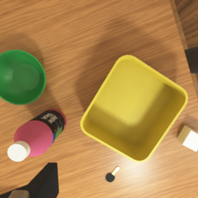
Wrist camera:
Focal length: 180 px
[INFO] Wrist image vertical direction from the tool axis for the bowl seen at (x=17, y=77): Up.
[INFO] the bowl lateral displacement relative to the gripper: 0.25 metres left.
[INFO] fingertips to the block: 0.38 metres.
